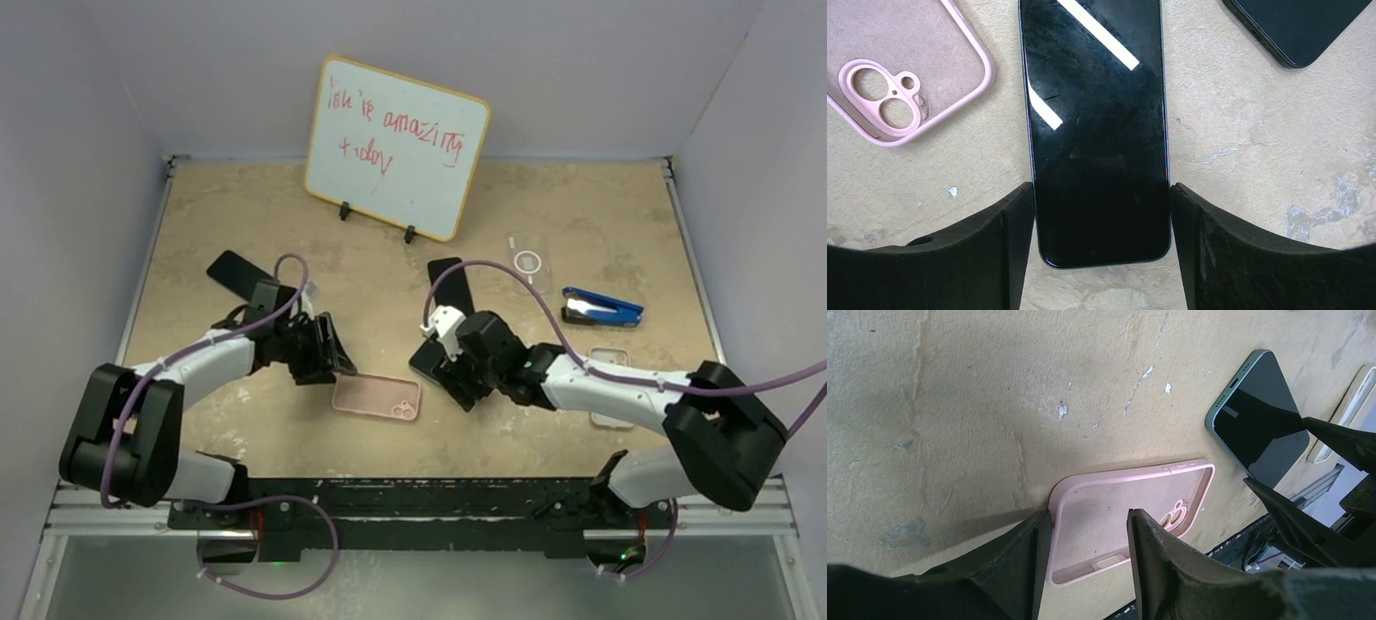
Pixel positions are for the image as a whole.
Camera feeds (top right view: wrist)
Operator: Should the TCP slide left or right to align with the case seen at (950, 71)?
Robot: Left.
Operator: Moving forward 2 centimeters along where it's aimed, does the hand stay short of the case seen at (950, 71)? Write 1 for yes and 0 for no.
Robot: 1
